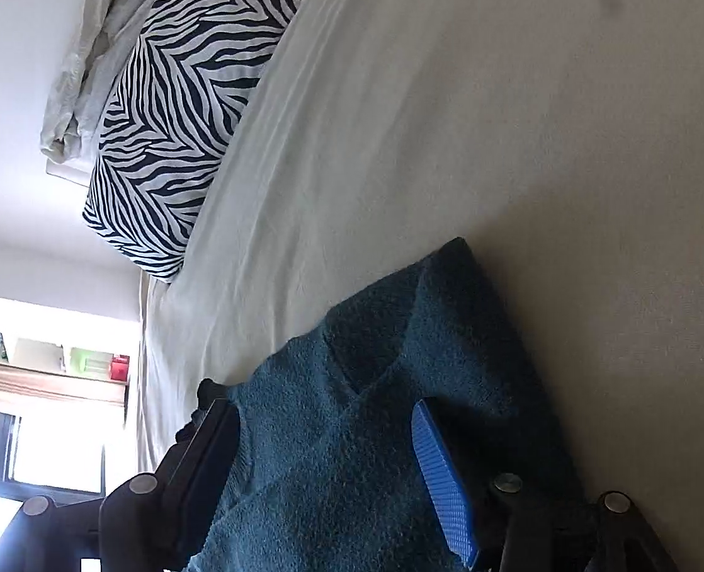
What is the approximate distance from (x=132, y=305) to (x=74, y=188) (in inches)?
29.67

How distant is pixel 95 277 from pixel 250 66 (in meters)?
2.027

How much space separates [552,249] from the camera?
0.303 ft

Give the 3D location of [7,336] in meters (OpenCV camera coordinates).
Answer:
(-2.227, 0.283, 1.780)

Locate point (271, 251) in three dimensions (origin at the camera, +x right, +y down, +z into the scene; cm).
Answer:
(-5.2, -2.3, 25.0)

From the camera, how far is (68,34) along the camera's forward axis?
1055 millimetres

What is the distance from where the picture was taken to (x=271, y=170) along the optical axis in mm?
286

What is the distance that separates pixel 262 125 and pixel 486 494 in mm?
358

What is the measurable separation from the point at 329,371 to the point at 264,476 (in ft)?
0.271

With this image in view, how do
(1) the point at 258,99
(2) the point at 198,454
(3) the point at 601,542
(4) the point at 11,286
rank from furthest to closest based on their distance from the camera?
(4) the point at 11,286
(1) the point at 258,99
(2) the point at 198,454
(3) the point at 601,542

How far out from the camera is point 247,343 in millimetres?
264

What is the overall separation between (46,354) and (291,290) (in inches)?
107.13

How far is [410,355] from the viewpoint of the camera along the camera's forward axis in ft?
0.400

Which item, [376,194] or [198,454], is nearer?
[198,454]

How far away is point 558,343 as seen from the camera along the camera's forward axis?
87 millimetres

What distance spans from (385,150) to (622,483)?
146mm

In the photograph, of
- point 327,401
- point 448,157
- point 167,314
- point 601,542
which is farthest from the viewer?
point 167,314

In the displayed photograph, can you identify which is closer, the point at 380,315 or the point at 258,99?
the point at 380,315

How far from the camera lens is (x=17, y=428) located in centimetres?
182.2

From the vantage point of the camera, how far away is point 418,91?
0.145 meters

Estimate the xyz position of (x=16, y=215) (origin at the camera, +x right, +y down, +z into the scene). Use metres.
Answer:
(-1.862, -0.443, 1.563)

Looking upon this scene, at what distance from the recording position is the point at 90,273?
192.8 cm

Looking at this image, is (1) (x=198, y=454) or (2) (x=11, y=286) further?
(2) (x=11, y=286)
